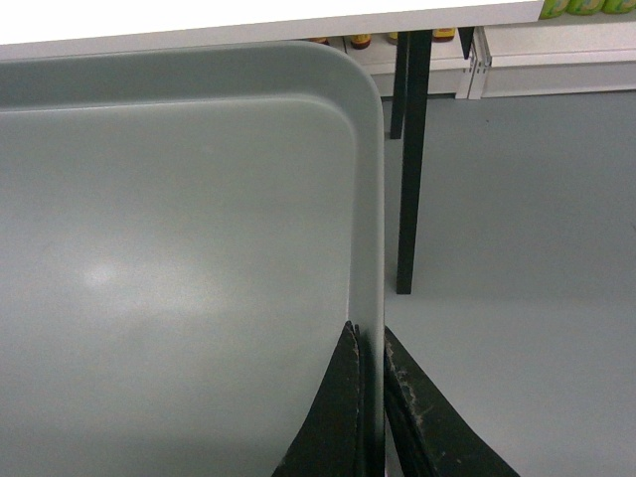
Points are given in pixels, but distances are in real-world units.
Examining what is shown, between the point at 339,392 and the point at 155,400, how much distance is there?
0.181 feet

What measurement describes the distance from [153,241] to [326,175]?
5.7cm

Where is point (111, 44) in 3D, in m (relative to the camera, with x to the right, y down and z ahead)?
(-0.225, -0.214, 0.420)

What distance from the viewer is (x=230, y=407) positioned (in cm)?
9.9

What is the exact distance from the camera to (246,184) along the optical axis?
128 mm

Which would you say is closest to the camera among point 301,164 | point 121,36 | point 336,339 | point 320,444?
point 320,444

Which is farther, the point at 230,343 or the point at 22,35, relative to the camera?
the point at 22,35

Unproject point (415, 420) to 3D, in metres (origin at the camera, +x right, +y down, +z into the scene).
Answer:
(0.016, 0.030, 0.068)

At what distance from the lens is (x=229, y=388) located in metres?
0.10

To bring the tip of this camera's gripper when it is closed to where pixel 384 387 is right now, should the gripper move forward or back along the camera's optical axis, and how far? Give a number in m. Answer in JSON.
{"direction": "back", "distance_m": 0.021}

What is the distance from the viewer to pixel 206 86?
0.14 meters

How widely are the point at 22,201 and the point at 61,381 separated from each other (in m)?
0.07

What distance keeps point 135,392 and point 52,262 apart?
51 mm

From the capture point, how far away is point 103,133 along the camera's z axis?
0.14 meters

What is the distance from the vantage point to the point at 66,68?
0.14 metres

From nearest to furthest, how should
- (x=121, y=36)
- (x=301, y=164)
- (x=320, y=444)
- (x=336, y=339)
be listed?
(x=320, y=444)
(x=336, y=339)
(x=301, y=164)
(x=121, y=36)

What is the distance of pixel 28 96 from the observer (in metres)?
0.15

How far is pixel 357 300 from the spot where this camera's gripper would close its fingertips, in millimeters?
9

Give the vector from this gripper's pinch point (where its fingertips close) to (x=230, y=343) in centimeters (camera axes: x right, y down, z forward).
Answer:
(-3.4, 0.3, 0.5)

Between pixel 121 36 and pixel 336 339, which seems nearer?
pixel 336 339

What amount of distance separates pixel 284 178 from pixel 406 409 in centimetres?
8.1

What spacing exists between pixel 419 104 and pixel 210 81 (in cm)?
62.7

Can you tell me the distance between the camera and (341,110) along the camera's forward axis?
5.36 inches

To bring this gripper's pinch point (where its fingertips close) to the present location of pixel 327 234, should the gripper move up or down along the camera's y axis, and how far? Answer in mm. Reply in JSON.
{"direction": "up", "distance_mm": 26}

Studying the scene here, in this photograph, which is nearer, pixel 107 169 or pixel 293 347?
pixel 293 347

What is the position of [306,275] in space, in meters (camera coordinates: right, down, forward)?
(-0.005, 0.009, 0.112)

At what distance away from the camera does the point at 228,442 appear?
3.78 inches
